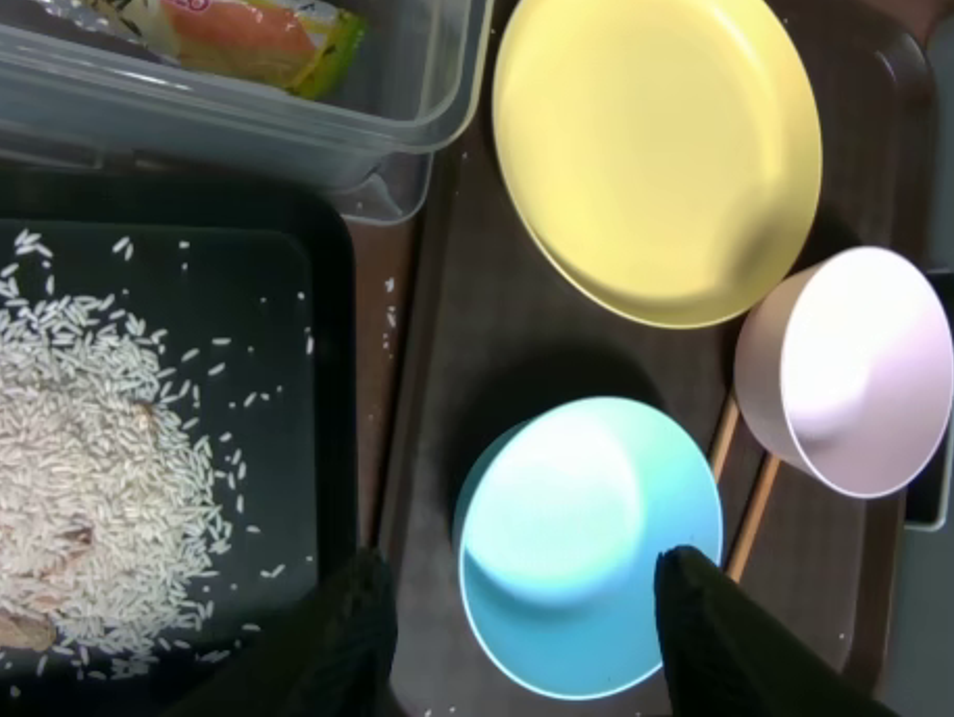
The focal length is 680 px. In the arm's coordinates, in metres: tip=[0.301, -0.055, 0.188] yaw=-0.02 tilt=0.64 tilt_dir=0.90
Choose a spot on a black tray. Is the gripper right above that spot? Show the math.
Black tray: pixel (271, 249)
Going straight down, the gripper lands at: (318, 444)
Gap right in the image ≈ -0.020 m
Gap up in the image ≈ 0.078 m
Image right, in the arm's axes = (cos(yaw), sin(yaw)) = (cos(-0.02), sin(-0.02)) = (1.000, -0.020)
Image up, in the arm's axes = (-sin(yaw), cos(yaw)) = (0.020, 1.000)
Move = gap right × image right + gap up × image up = -0.020 × (1.000, -0.020) + 0.078 × (0.020, 1.000) = (-0.018, 0.078) m
Goal = tip + move = (0.301, -0.055) + (-0.018, 0.078) = (0.283, 0.023) m
Length of the move = √((-0.018)² + 0.078²) = 0.080 m
Lined up (within 0.02 m)? 0.080 ≥ 0.02, so no
